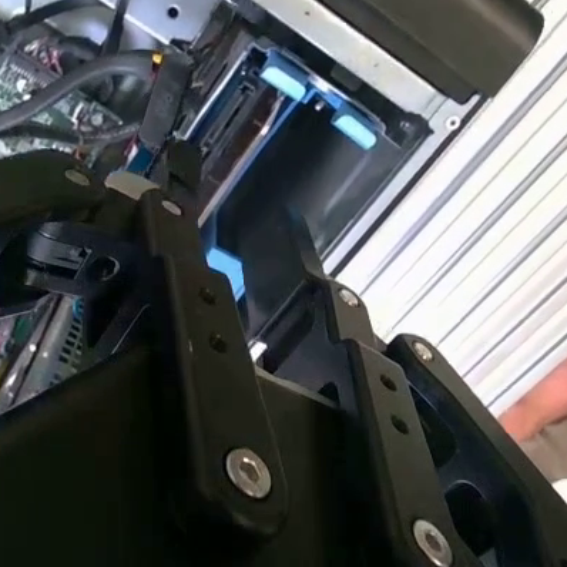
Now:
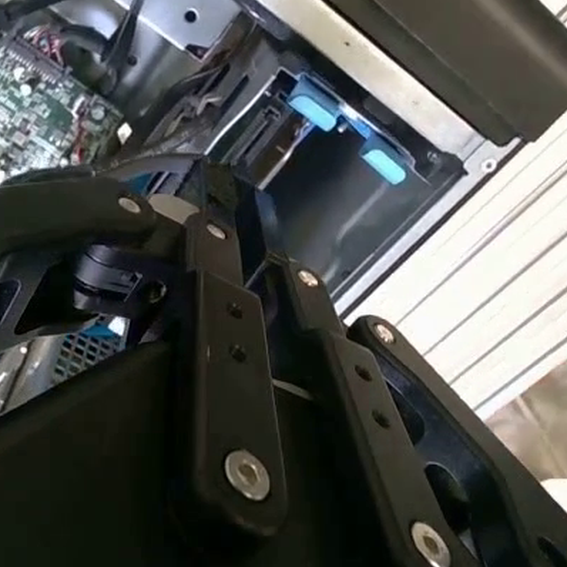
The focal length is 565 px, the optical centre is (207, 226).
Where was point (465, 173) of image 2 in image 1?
[430, 131]
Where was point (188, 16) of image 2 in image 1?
[171, 12]
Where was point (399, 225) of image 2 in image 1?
[376, 190]
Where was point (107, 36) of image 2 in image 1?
[100, 43]
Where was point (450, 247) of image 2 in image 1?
[449, 237]
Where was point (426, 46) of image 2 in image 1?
[381, 11]
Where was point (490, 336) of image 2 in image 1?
[498, 327]
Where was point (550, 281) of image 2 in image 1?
[552, 267]
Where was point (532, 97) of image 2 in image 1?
[485, 54]
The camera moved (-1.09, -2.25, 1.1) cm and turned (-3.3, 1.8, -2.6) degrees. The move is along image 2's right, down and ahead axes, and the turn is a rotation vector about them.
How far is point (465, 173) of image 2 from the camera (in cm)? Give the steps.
In image 1: (430, 131)
Lens distortion: small
Corrected for the turn = (430, 131) rotated by (3.3, -1.8, 2.6) degrees = (417, 108)
Parallax in y = 108 - 173 = -65 px
Pixels from centre = 108 - 226 = -118 px
Depth = (focal length * move down - pixels from centre * move ahead) / parallax = (565 * (-2.25) - (-118) * 1.1) / (-65) = (-1271.25 - (-129.8)) / (-65) = -1141.45 / (-65) = 17.6 cm
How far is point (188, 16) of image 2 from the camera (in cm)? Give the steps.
In image 1: (171, 12)
Lens distortion: small
Corrected for the turn = (171, 12) rotated by (3.3, -1.8, 2.6) degrees = (163, -28)
Parallax in y = -28 - 16 = -44 px
Pixels from centre = -28 - 226 = -254 px
Depth = (focal length * move down - pixels from centre * move ahead) / parallax = (565 * (-2.25) - (-254) * 1.1) / (-44) = (-1271.25 - (-279.4)) / (-44) = -991.85 / (-44) = 22.5 cm
